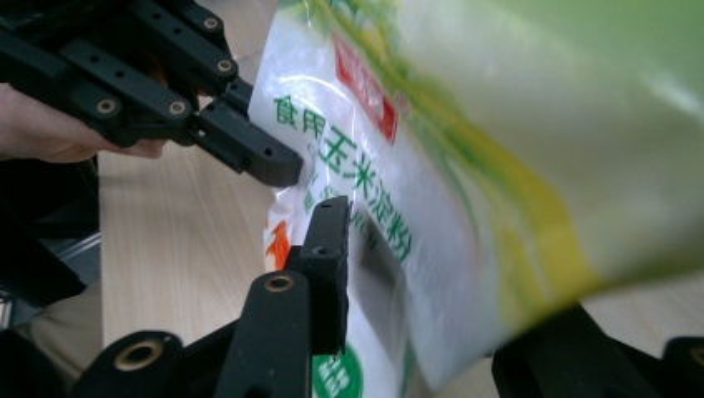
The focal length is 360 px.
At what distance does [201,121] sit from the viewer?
0.488ft

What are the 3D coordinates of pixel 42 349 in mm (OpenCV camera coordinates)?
(-274, 133, 319)

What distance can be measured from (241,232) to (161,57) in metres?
0.12

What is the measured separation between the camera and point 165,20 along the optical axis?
0.16 metres

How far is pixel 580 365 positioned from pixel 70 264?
150.2cm

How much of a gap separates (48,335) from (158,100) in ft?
1.02

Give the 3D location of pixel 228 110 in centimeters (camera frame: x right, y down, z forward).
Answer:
(-5.3, -3.9, 15.7)

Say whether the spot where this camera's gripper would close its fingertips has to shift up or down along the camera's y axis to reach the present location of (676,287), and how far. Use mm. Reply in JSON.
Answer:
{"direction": "down", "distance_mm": 31}

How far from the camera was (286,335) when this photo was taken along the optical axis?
0.187 feet

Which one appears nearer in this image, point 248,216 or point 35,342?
point 248,216

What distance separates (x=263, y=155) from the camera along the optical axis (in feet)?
0.47

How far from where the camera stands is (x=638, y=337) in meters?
0.15

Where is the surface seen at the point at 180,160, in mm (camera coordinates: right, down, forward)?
(-145, -34, 306)

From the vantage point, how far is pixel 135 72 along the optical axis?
0.15 m

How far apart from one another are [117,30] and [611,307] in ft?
0.83

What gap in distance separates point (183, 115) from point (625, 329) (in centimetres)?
21.0

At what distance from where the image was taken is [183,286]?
0.750 feet

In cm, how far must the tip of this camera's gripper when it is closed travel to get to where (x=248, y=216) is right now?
16.0

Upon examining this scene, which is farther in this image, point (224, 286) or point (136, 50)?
point (224, 286)

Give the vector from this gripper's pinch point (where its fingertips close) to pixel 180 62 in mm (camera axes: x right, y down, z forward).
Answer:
(-89, -73, 55)

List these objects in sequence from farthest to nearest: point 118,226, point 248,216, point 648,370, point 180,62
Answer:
1. point 118,226
2. point 248,216
3. point 180,62
4. point 648,370

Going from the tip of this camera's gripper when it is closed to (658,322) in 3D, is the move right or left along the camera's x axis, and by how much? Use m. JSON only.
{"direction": "right", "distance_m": 0.124}

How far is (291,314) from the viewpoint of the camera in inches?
2.42

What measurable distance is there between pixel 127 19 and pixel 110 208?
0.613ft

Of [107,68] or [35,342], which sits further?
[35,342]

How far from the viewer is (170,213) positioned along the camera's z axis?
27.1 cm

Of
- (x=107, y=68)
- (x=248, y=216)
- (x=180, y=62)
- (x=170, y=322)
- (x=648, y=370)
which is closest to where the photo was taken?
(x=648, y=370)
